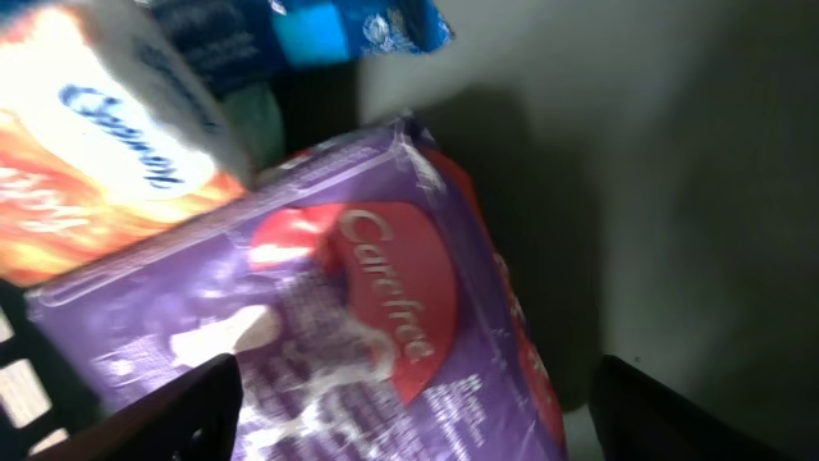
Measured at the fingertips, my distance to the blue packet at <246, 40> is 9.7cm.
